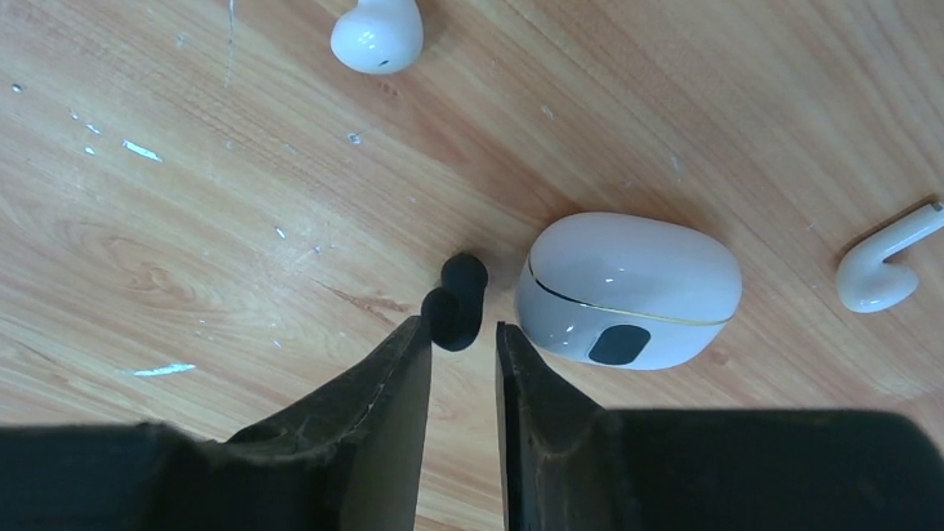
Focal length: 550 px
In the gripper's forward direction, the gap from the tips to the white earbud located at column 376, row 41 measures 12mm.
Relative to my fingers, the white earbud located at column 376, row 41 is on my left.
